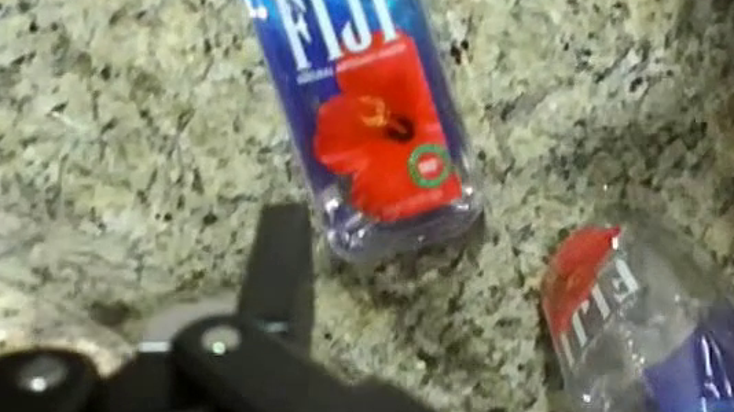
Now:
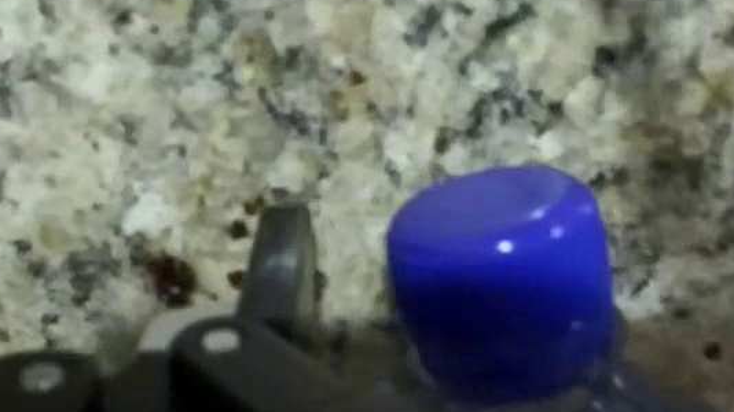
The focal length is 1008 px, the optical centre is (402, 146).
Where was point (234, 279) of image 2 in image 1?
out of view
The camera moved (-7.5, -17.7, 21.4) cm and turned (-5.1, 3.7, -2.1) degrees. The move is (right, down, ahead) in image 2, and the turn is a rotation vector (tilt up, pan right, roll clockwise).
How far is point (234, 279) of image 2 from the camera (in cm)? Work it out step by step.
Same point in image 1: out of view, so can't triangulate
Depth ≈ 17.7 cm
